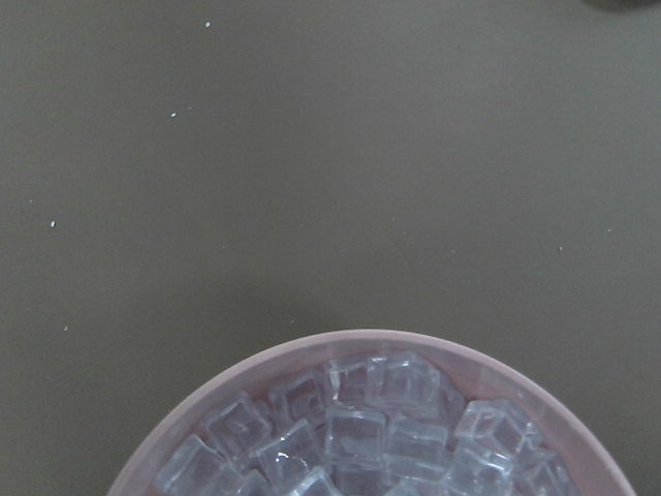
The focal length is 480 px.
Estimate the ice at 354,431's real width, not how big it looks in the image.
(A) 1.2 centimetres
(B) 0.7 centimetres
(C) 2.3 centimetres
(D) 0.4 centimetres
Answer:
C
